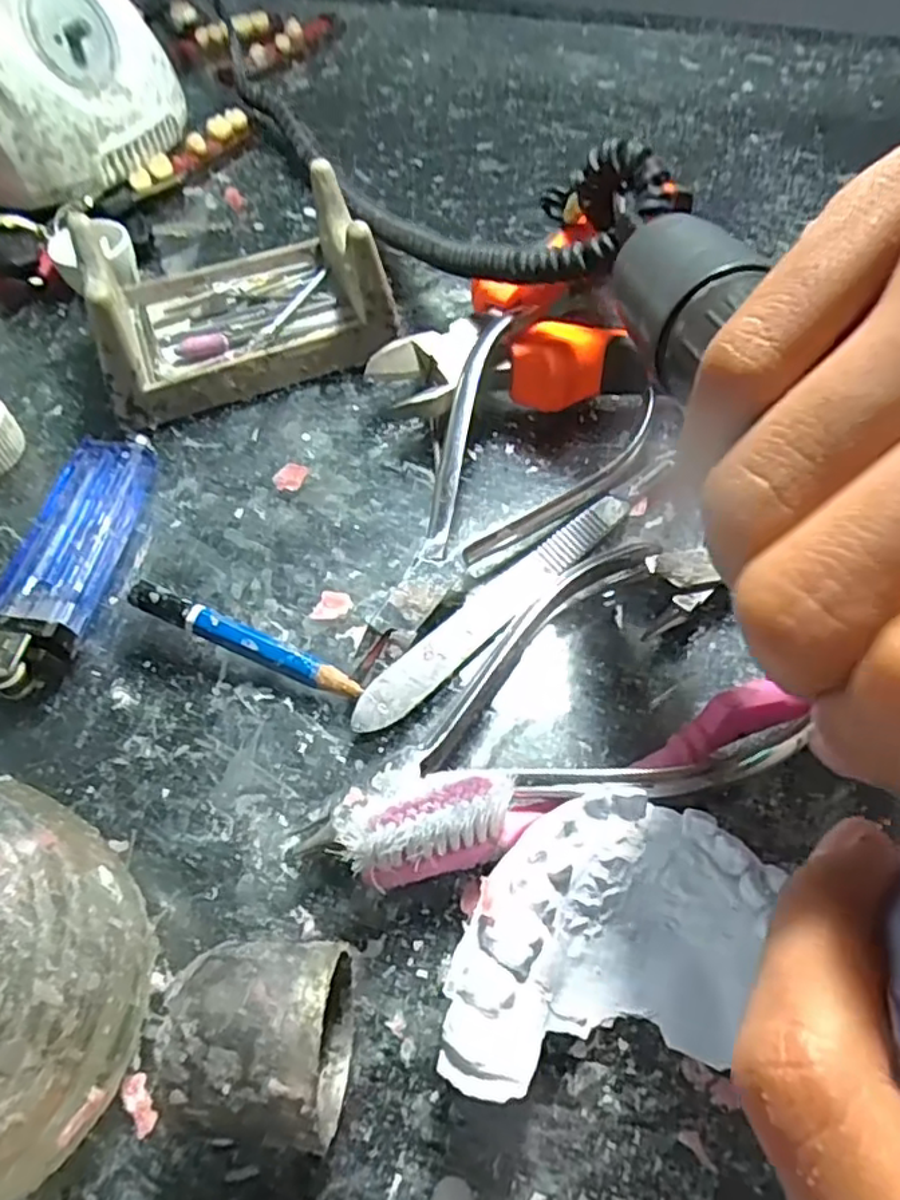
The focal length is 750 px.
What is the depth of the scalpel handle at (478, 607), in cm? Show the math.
Edge pixels: (353, 732), (613, 498)
Actual span ≈ 9.5 cm
Apparent span = √((613 - 353)² + (732 - 498)²) = 350 px
Distance from the camera = focal length · actual span / apparent span = 750 · 9.5 / 350 = 20.4 cm
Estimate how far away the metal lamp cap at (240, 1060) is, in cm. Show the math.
Edge pixels: (257, 938), (257, 1145)
Actual span ≈ 3.8 cm
Apparent span = 1145 - 938 = 207 px
Distance from the camera = focal length · actual span / apparent span = 750 · 3.8 / 207 = 13.8 cm
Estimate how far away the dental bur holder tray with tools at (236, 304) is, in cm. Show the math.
Edge pixels: (88, 328), (377, 244)
Actual span ≈ 10.2 cm
Apparent span = √((377 - 88)² + (328 - 244)²) = 301 px
Distance from the camera = focal length · actual span / apparent span = 750 · 10.2 / 301 = 25.4 cm
